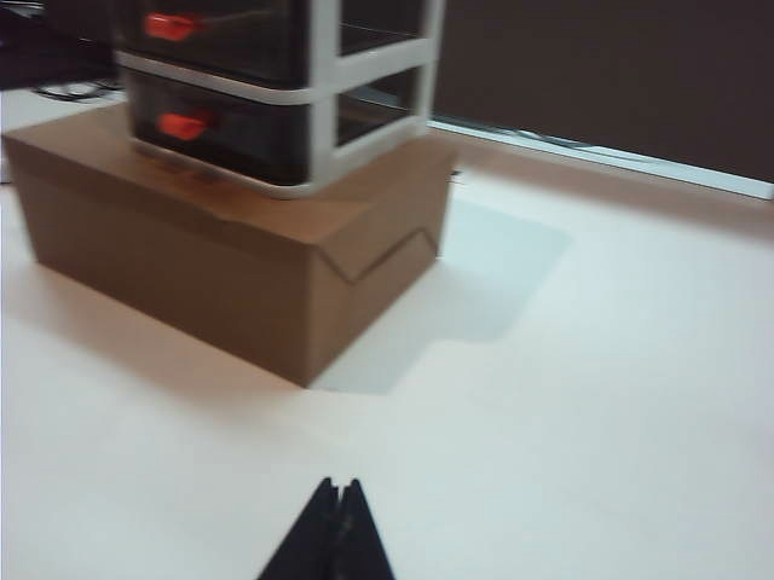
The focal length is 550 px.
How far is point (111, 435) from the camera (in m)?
0.27
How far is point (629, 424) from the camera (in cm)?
29.9
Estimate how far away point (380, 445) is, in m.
0.27
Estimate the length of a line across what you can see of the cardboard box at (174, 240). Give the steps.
Real size ≈ 26.1 cm
Edge pixels: (28, 225), (425, 267)
Size in the image = √((425 − 28)² + (267 − 225)²) = 399 px
